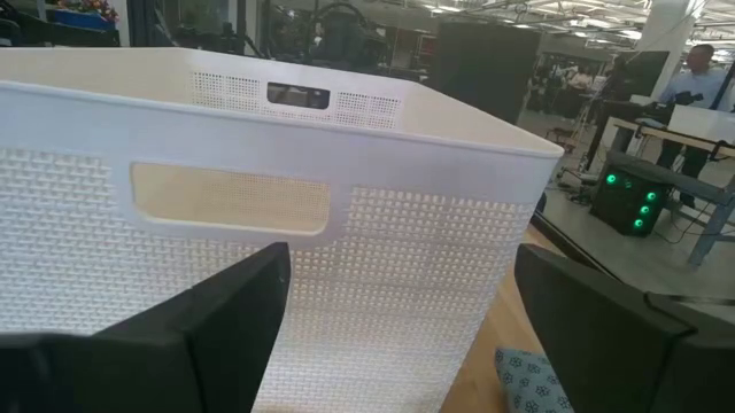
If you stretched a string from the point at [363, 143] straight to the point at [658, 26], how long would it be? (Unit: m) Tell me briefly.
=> Somewhere around 4.76 metres.
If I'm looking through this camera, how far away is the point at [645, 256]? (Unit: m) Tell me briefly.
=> Depth: 2.48 metres.
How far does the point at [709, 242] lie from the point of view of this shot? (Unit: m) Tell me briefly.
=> Approximately 2.41 metres.
